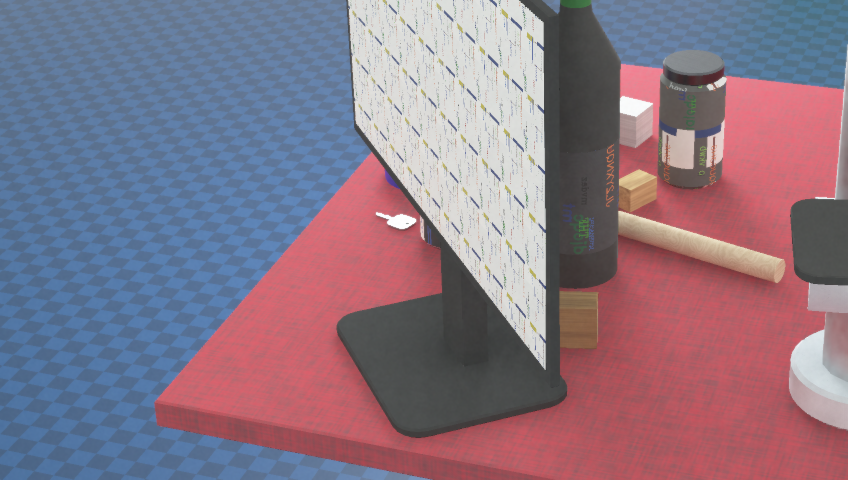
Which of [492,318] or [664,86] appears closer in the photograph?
[492,318]

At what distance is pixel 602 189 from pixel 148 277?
4.800ft

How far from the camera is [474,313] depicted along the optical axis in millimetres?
1704

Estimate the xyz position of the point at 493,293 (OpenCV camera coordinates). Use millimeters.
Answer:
(60, 46, 1564)

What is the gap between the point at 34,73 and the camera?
3895 mm

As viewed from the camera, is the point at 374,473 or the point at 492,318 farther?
the point at 374,473

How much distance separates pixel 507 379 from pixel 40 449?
1193mm

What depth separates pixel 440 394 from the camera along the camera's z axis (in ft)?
5.54

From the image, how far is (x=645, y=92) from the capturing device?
7.443 ft

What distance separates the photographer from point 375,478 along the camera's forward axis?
2.60 metres

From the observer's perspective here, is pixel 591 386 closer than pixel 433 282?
Yes

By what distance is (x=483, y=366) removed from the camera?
1727 millimetres

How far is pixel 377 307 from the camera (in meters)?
1.83

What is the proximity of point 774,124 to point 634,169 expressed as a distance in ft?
0.67

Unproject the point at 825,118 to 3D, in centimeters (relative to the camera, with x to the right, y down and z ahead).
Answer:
(48.0, -14.5, 218.5)

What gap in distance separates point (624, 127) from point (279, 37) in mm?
1987

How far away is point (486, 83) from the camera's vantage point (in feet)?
4.83

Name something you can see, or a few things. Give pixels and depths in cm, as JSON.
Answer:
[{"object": "block", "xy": [635, 121], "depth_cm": 212.0}]
